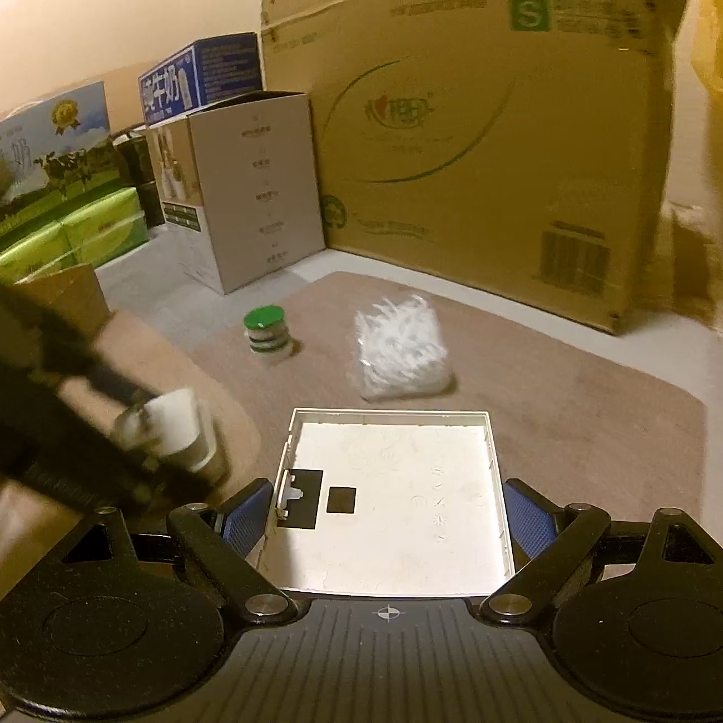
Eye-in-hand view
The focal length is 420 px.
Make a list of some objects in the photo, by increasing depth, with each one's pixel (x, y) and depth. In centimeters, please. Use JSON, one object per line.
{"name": "bag of white strips", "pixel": [402, 352], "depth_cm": 25.3}
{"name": "large brown cardboard box", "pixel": [516, 149], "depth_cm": 25.5}
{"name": "green-lidded small jar", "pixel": [267, 334], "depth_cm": 27.5}
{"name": "white cardboard box", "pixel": [236, 178], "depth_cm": 32.8}
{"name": "blue milk carton box", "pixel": [208, 71], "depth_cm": 34.5}
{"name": "green milk box", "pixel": [103, 229], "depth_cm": 48.1}

